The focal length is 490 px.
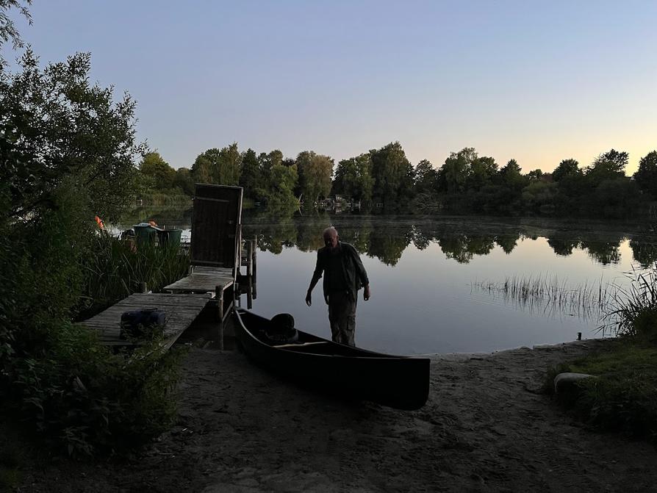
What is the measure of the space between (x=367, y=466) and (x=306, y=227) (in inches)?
1408

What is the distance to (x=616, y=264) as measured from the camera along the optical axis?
64.1 feet

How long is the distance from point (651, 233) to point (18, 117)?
3566 cm

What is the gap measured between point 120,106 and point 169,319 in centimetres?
555

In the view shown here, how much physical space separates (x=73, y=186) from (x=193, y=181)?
76296 millimetres

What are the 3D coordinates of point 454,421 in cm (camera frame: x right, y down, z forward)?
(126, 175, 486)

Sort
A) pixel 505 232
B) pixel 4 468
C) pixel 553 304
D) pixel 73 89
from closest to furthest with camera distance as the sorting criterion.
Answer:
pixel 4 468 → pixel 73 89 → pixel 553 304 → pixel 505 232

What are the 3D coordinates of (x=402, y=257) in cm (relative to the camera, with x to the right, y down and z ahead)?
(336, 50, 2214)

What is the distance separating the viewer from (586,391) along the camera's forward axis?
16.2 ft

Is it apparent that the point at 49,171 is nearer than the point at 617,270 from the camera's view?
Yes

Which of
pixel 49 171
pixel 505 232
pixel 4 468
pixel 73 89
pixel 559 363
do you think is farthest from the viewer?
pixel 505 232

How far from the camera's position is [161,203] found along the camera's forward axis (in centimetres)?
7112

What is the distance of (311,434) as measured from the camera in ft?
14.7

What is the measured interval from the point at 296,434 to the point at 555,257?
20744mm

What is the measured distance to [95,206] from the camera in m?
9.60

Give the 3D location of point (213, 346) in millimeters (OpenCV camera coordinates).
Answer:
(-1954, 1698, 8266)

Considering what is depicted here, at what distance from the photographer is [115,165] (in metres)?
10.3

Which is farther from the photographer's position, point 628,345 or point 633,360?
point 628,345

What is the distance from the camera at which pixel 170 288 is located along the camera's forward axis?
954 cm

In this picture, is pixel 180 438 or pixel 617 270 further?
pixel 617 270

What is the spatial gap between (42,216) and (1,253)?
78 cm

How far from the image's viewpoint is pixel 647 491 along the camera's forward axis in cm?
344

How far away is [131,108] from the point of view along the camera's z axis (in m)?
10.4
